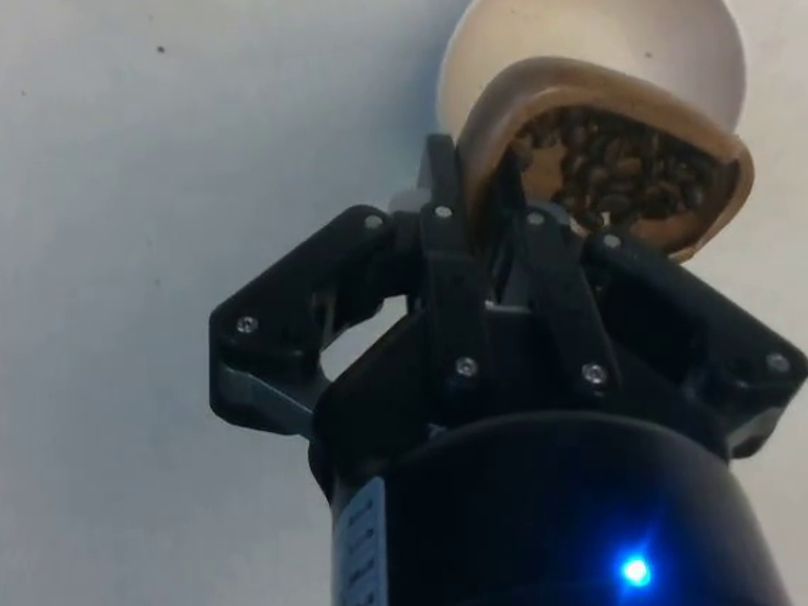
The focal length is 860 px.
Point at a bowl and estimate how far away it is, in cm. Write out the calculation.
Position in the image: (629, 9)
Edges: (449, 41), (740, 35)
Size in the image = sqrt((740 - 449)^2 + (41 - 35)^2) = 291 px
Real size ≈ 11.5 cm
Distance from the camera = focal length * real size / size in the image = 860 * 11.5 / 291 = 34.0 cm
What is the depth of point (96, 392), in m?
0.495
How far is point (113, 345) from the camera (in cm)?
47.8
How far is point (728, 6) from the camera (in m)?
0.335
